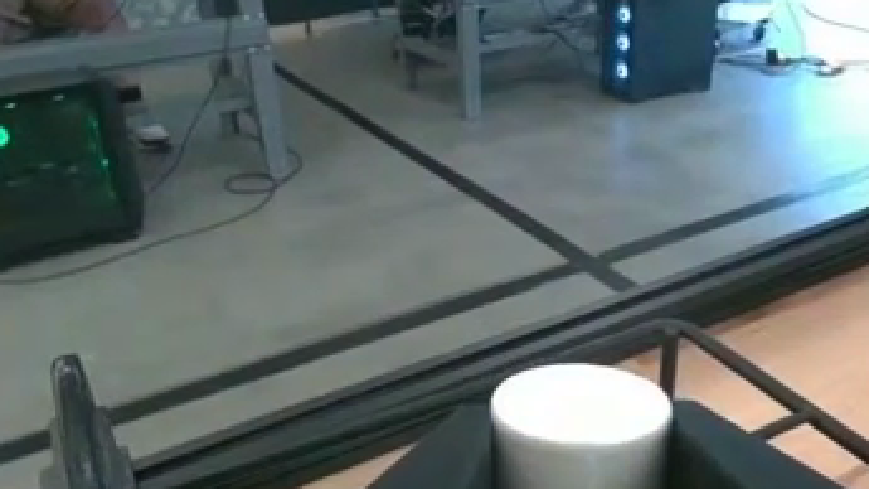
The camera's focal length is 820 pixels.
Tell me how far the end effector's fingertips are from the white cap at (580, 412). 12 mm in a straight line.
